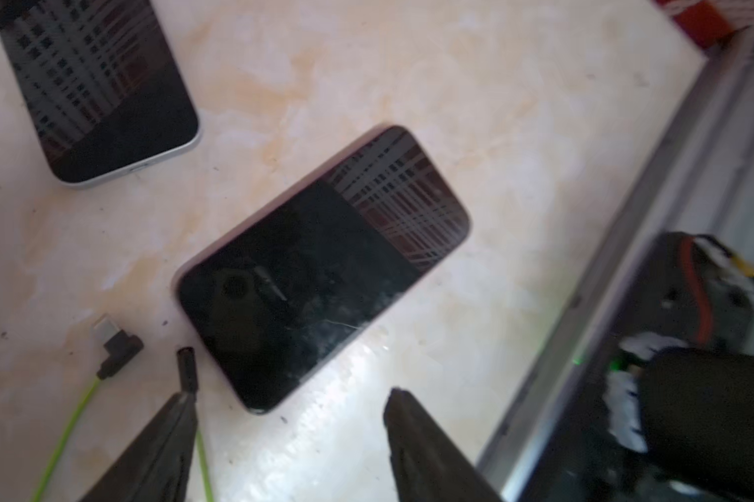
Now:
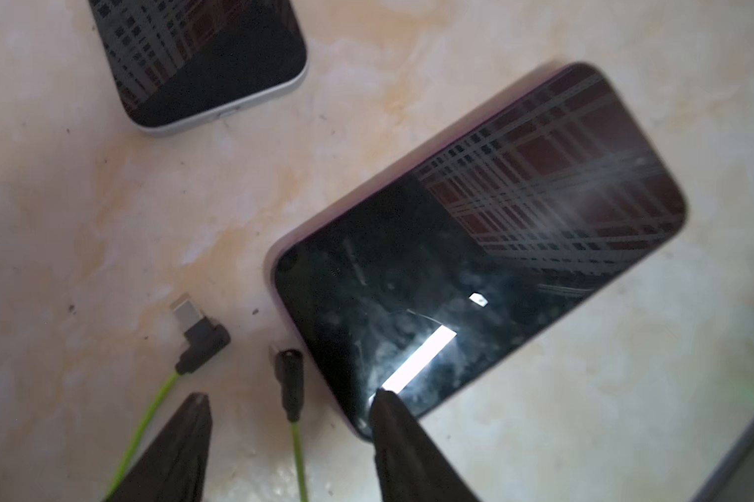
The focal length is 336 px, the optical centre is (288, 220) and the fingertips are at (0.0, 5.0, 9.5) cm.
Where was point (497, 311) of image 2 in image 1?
[346, 304]
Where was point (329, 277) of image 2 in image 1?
[223, 289]
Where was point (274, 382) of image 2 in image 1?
[181, 378]
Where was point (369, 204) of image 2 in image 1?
[252, 230]
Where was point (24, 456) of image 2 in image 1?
out of view
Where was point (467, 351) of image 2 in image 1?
[326, 336]
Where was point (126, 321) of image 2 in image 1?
[53, 341]
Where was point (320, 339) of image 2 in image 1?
[217, 339]
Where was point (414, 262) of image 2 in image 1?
[287, 271]
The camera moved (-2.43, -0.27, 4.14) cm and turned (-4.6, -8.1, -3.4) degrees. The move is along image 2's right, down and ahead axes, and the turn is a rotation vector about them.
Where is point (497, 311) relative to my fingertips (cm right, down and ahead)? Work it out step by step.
Same point in image 1: (346, 304)
Lens distortion: small
Corrected for the turn = (346, 304) rotated by (4.6, 8.1, 3.4) degrees = (391, 283)
Shift in x = 391 - 497 = -106 px
Pixels from centre = 391 - 288 = 103 px
Depth = (focal length * move right - pixels from centre * move ahead) / shift = (336 * (-2.43) - 103 * 4.14) / (-106) = (-816.48 - 426.42) / (-106) = -1242.9 / (-106) = 11.7 cm
Right of the camera ~ 7.3 cm
Down from the camera ~ 3.0 cm
Offset = (right, down, depth) - fingertips = (7.3, 3.0, 11.7) - (0.0, 5.0, 9.5) = (7.3, -2.0, 2.2) cm
Between the fingers? no
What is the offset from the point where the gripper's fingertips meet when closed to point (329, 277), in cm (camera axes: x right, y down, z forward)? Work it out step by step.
Same point in image 1: (223, 289)
Lens distortion: small
Corrected for the turn = (223, 289) rotated by (4.6, 8.1, 3.4) degrees = (269, 258)
Shift in x = 269 - 329 = -60 px
Pixels from centre = 269 - 288 = -19 px
Depth = (focal length * move right - pixels from centre * move ahead) / shift = (336 * (-2.43) - (-19) * 4.14) / (-60) = (-816.48 - (-78.66)) / (-60) = -737.82 / (-60) = 12.3 cm
Right of the camera ~ 1.5 cm
Down from the camera ~ 1.9 cm
Offset = (right, down, depth) - fingertips = (1.5, 1.9, 12.3) - (0.0, 5.0, 9.5) = (1.5, -3.1, 2.8) cm
Between the fingers? no
